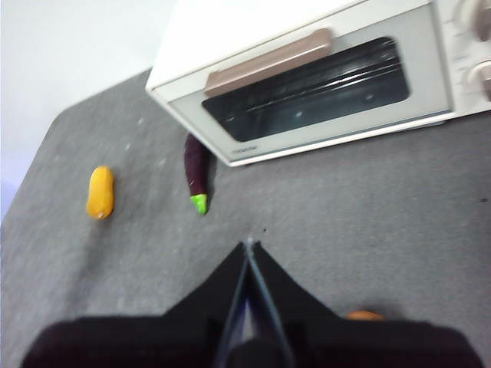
gripper tip distance to the beige handle near (311,47): 0.220m
